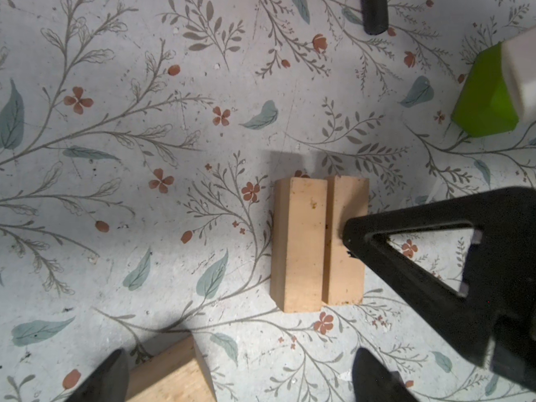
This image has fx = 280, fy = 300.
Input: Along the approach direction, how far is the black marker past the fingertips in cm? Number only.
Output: 17.1
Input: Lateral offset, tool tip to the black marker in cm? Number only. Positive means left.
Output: -10.0
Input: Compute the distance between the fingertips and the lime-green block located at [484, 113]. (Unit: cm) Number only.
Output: 24.3
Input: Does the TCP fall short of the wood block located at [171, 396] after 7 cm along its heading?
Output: Nope.
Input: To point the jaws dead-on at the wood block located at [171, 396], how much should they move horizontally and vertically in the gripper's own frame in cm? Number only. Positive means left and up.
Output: [3.6, -6.5]
